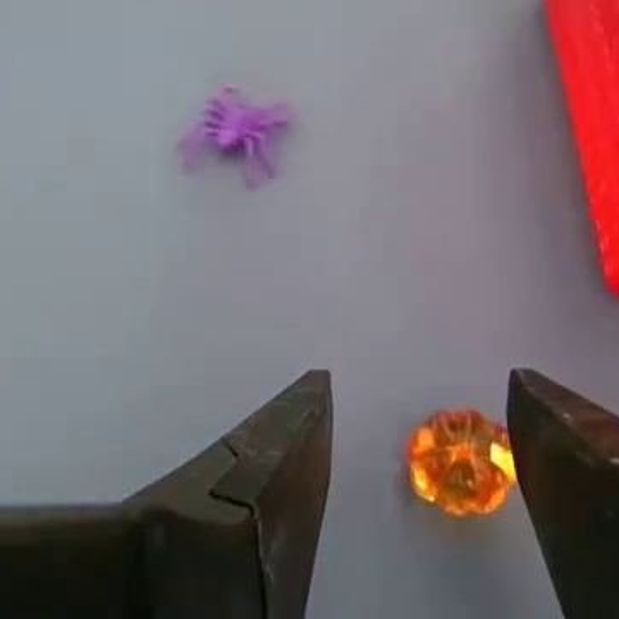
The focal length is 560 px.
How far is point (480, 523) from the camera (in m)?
0.125
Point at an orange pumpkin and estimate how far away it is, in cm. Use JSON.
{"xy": [459, 463], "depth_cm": 11.8}
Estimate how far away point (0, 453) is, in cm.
12.2
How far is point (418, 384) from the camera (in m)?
0.138
